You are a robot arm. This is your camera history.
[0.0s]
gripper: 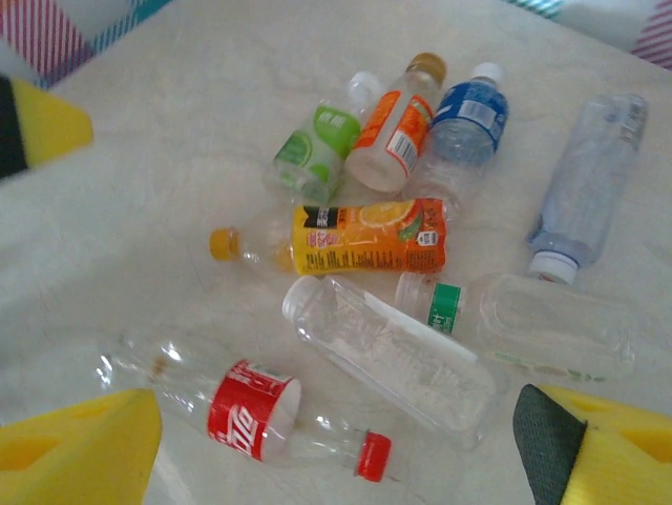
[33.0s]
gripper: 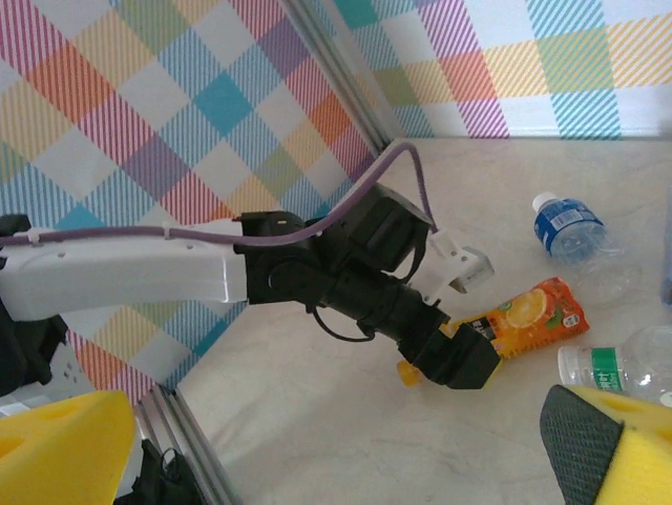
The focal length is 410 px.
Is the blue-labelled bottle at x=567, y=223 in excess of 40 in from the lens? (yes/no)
no

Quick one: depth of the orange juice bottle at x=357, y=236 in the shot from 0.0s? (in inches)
approx. 13.0 in

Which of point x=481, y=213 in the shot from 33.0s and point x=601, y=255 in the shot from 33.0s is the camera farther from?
point x=481, y=213 in the shot from 33.0s

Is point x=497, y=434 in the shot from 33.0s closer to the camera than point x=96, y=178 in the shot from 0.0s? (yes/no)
yes

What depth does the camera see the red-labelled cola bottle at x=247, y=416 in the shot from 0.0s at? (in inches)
approx. 11.1 in

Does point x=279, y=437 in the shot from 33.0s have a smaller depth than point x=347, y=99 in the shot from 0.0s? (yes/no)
no

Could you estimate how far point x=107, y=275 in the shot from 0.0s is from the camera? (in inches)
approx. 16.8 in

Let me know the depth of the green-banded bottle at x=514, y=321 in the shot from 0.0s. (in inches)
approx. 11.4 in

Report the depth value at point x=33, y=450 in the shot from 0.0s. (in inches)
approx. 2.8 in

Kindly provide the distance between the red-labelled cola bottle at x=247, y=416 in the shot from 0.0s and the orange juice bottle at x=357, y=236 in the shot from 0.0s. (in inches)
approx. 6.1 in

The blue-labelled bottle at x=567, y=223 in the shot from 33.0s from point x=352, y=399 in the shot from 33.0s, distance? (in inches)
approx. 13.3 in

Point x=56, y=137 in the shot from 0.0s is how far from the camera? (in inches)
approx. 6.8 in

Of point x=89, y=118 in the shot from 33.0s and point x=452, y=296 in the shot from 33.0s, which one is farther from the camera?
point x=89, y=118 in the shot from 33.0s

